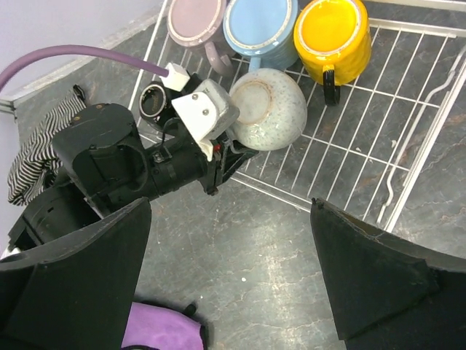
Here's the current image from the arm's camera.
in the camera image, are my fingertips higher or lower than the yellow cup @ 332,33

lower

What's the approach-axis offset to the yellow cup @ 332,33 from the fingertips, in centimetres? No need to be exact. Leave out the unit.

24

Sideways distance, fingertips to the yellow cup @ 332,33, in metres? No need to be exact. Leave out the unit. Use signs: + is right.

0.12

